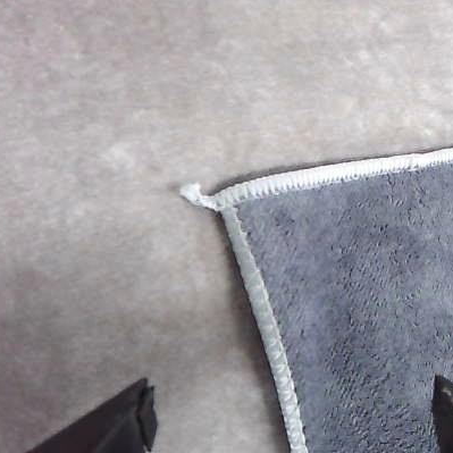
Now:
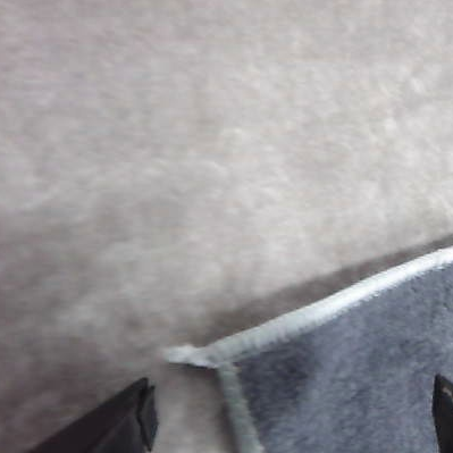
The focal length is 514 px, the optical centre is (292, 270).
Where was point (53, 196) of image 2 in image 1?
[93, 69]
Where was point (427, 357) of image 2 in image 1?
[406, 241]
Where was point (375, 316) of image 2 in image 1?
[355, 196]
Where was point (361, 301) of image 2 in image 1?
[341, 180]
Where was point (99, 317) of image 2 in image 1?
[127, 159]
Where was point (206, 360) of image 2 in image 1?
[213, 204]
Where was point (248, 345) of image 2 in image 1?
[245, 192]
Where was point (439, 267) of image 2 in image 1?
[413, 168]
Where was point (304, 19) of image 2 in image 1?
out of view
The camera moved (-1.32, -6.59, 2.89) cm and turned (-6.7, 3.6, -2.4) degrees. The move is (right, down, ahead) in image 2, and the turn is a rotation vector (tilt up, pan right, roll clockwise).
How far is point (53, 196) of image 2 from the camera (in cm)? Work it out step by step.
Match in image 1: (93, 69)
Lens distortion: small
With the camera's turn undone = (93, 69) rotated by (6.7, -3.6, 2.4) degrees = (53, -21)
Shift in y = -21 − 196 = -217 px
Pixels from centre = -21 − 270 = -291 px
Depth = (focal length × move down − pixels from centre × move ahead) ÷ shift = (514 × (-6.59) − (-291) × 2.89) ÷ (-217) = (-3387.26 − (-840.99)) ÷ (-217) = -2546.27 ÷ (-217) = 11.7 cm
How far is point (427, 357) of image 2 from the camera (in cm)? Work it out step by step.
Match in image 1: (406, 241)
Lens distortion: small
With the camera's turn undone = (406, 241) rotated by (6.7, -3.6, 2.4) degrees = (376, 185)
Shift in y = 185 − 357 = -172 px
Pixels from centre = 185 − 270 = -85 px
Depth = (focal length × move down − pixels from centre × move ahead) ÷ shift = (514 × (-6.59) − (-85) × 2.89) ÷ (-172) = (-3387.26 − (-245.65)) ÷ (-172) = -3141.61 ÷ (-172) = 18.3 cm
